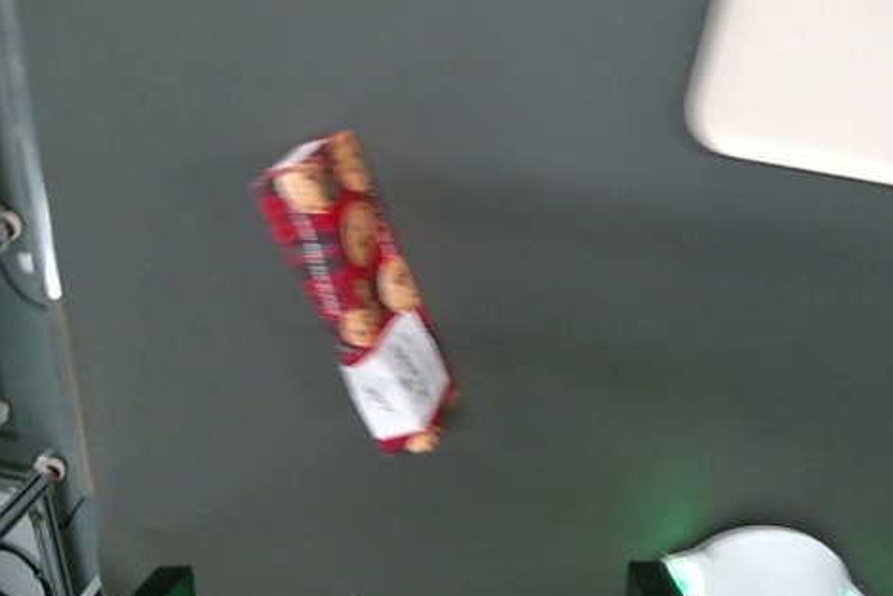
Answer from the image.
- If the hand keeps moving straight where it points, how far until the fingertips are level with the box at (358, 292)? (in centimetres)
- 37 centimetres forward.
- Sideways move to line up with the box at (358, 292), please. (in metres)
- 0.06 metres left, roughly.
